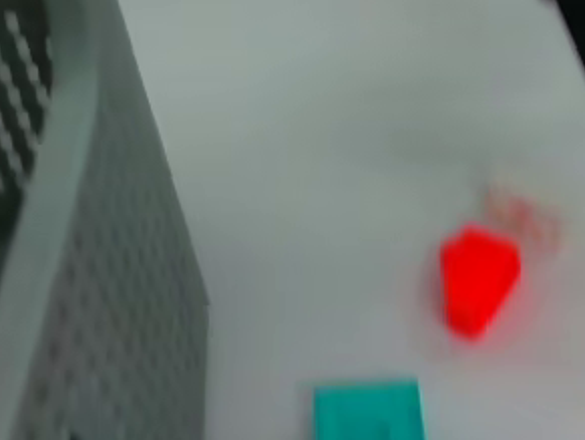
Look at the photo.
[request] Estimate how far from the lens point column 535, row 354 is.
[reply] Approximately 37.8cm
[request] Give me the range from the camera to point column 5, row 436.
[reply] Approximately 20.0cm
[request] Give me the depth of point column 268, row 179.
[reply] Approximately 44.6cm
